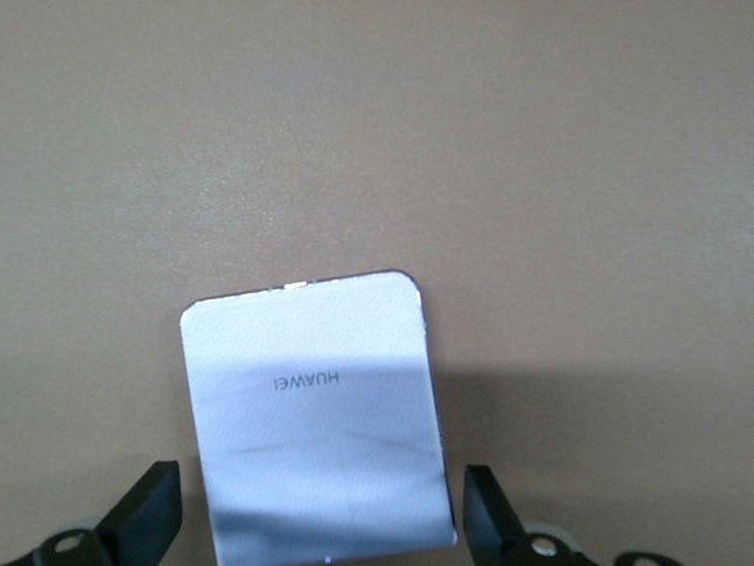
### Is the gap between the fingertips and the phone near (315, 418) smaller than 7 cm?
yes

